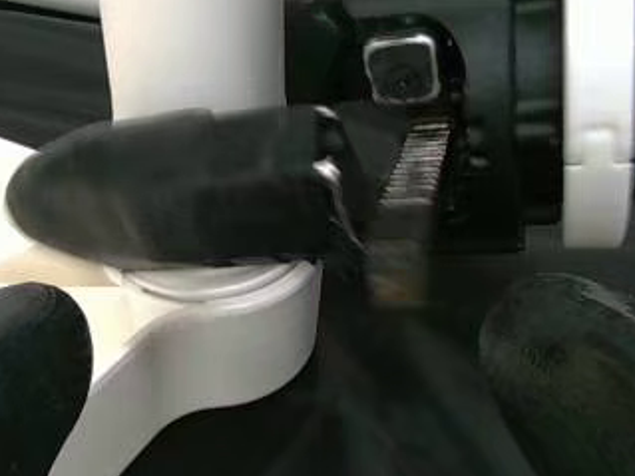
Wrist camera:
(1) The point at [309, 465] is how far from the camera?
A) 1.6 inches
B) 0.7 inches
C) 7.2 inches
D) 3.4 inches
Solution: C
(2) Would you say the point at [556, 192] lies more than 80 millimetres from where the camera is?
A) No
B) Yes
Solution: B
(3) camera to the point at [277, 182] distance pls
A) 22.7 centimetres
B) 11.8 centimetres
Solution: B
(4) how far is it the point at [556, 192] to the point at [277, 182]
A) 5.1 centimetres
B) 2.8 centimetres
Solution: A
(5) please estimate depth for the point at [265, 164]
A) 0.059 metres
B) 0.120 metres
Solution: B
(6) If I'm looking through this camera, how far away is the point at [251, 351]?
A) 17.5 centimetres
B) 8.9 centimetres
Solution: A
